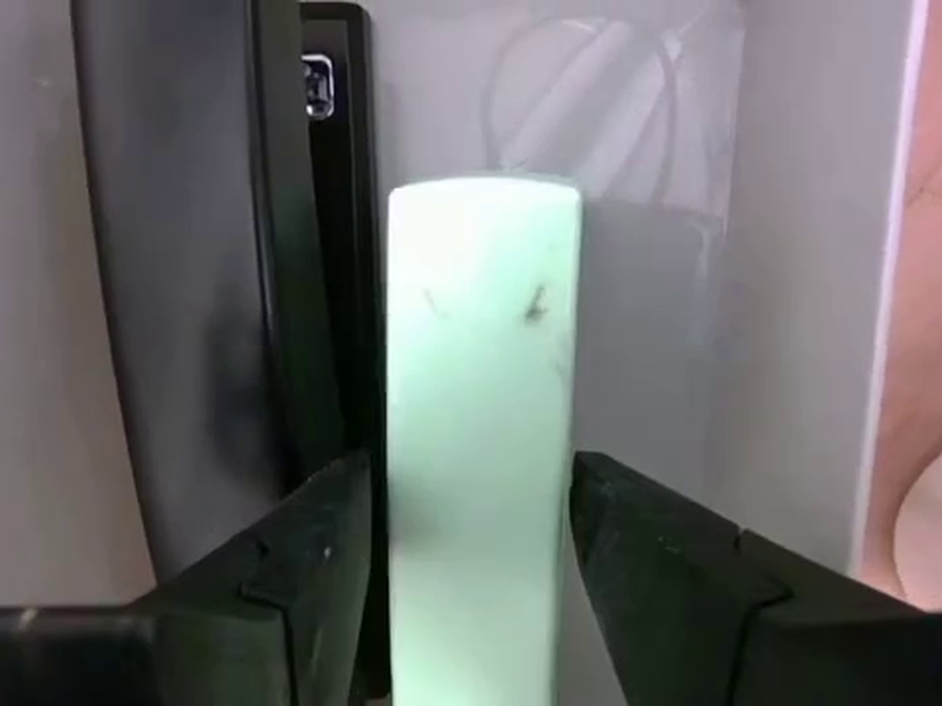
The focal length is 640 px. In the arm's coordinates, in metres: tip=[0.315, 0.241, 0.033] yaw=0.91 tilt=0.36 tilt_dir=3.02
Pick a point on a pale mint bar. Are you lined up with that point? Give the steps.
Pale mint bar: pixel (481, 432)
Spot straight below the gripper: (466, 471)
Offset right in the image ≈ 0.004 m
Offset up in the image ≈ 0.009 m
Image right, in the arm's axes = (cos(yaw), sin(yaw)) = (cos(0.91), sin(0.91)) = (0.614, 0.790)
Image up, in the arm's axes = (-sin(yaw), cos(yaw)) = (-0.790, 0.614)
Move = offset right · image right + offset up · image up = 0.004 · (0.614, 0.790) + 0.009 · (-0.790, 0.614) = (-0.005, 0.009) m
Goal = tip + move = (0.315, 0.241) + (-0.005, 0.009) = (0.310, 0.250) m
Length of the move = √((-0.005)² + 0.009²) = 0.010 m
Lined up (within 0.02 m)? 0.010 < 0.02, so yes
